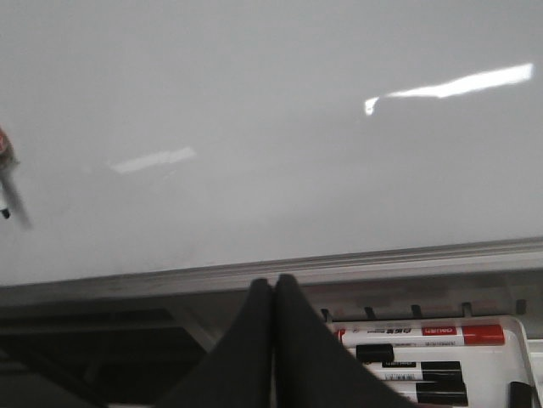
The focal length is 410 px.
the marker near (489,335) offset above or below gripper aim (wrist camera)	down 164 mm
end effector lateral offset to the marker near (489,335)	right 183 mm
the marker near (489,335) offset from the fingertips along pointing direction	189 mm
